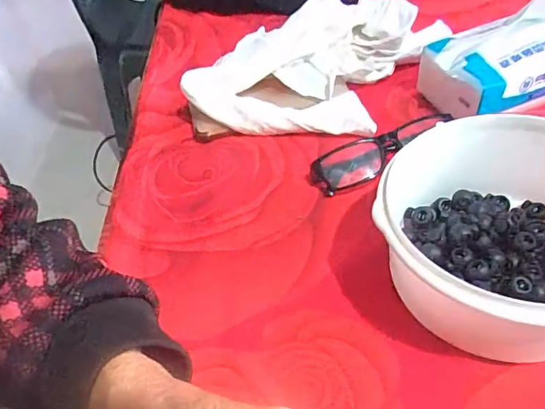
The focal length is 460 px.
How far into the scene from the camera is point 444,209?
0.348 metres

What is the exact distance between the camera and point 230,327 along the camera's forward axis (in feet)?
1.026

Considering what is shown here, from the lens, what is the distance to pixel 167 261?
0.357m

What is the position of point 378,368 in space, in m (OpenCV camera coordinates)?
(0.066, 0.103, 0.277)

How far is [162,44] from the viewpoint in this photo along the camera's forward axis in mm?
628

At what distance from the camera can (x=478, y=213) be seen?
318mm

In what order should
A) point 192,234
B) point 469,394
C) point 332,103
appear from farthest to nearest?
1. point 332,103
2. point 192,234
3. point 469,394

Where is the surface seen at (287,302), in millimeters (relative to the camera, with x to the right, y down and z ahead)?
(11, 70, 323)

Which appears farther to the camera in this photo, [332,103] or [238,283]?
[332,103]

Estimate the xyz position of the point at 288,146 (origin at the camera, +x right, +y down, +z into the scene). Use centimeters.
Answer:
(1.6, -5.5, 44.9)

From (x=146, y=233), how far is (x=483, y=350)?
26.2 cm

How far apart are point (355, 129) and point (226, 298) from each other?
0.676 feet

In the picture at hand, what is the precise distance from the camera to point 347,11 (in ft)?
1.647

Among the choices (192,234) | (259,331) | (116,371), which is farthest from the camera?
(192,234)

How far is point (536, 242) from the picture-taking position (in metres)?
0.303

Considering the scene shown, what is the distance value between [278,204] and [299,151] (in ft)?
0.242

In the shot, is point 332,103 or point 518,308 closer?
point 518,308

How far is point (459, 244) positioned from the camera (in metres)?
0.304

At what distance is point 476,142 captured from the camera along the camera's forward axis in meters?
0.329

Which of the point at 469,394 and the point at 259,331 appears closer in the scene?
the point at 469,394

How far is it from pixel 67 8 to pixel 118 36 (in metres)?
1.579

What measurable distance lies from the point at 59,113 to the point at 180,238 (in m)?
1.327

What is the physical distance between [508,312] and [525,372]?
7.4 cm
